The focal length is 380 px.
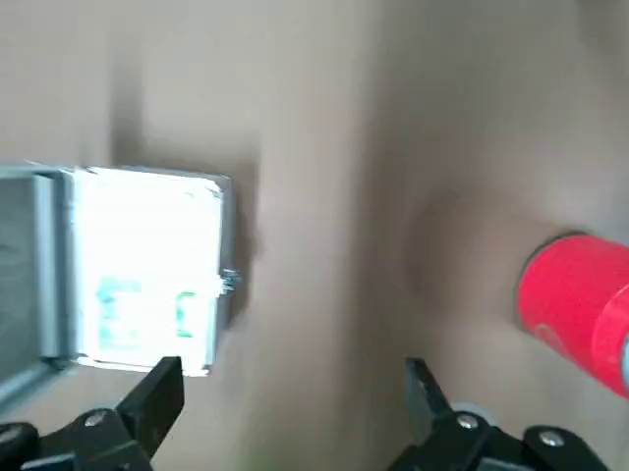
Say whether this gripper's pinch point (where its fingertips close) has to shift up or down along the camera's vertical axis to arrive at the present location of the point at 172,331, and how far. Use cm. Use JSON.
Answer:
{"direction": "down", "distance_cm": 6.9}

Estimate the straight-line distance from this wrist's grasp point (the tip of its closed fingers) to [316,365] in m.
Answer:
0.492

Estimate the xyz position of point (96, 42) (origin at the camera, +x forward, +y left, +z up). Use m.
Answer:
(0.515, 0.299, 0.271)

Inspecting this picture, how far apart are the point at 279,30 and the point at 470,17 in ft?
0.872

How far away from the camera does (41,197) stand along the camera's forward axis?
42.0cm

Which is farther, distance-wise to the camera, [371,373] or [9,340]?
[371,373]

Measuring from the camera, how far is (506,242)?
0.593 meters

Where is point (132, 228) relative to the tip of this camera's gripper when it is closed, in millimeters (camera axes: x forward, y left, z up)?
(301, 213, 66)

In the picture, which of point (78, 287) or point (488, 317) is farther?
point (488, 317)

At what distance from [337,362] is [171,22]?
56.0 centimetres

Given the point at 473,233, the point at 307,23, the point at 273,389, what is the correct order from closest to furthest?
the point at 307,23, the point at 473,233, the point at 273,389

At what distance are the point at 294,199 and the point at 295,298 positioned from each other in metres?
0.155

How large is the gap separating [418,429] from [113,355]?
1.594 ft

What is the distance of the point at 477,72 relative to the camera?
541 mm

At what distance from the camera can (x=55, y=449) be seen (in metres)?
0.094

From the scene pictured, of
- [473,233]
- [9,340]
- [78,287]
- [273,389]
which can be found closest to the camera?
[9,340]

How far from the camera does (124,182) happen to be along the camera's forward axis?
1.462ft

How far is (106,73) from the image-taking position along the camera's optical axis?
0.523m

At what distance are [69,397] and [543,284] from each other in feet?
2.483

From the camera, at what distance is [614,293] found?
43.9cm

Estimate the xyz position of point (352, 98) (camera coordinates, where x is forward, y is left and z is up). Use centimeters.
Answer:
(54.2, -5.1, 20.3)

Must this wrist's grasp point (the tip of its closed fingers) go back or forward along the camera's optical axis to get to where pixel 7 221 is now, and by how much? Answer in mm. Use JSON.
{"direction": "forward", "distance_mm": 226}

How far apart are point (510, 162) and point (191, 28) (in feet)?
1.626

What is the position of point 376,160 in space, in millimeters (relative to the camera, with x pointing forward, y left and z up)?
(561, -89, 119)

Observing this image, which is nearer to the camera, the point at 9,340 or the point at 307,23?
the point at 9,340

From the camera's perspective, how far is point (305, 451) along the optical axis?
655mm

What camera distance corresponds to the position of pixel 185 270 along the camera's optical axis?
1.580 ft
